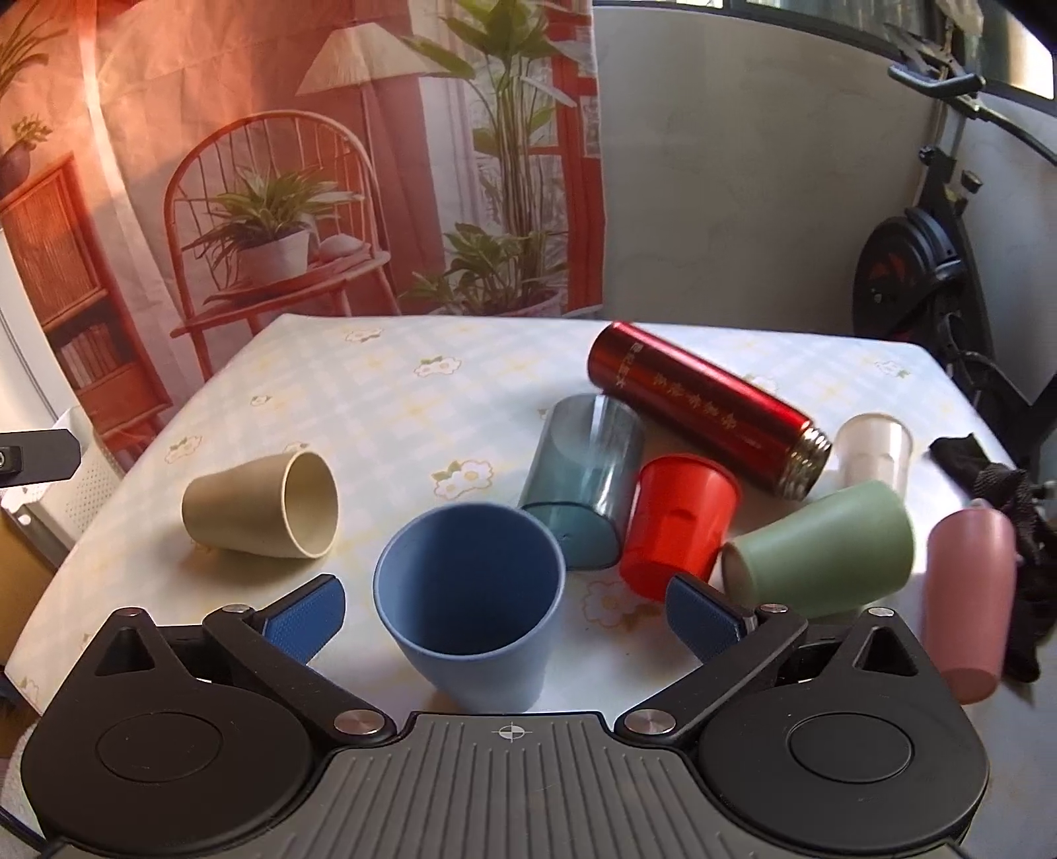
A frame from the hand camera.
1. Suppose something hits the red cup near (688, 496) on the side opposite the blue cup near (471, 579). Does the red cup near (688, 496) move right or left in the image?
left
2. From the camera's view, the space between the green cup near (842, 553) and the blue cup near (471, 579) lies on which side of the blue cup near (471, 579), left or right?
right
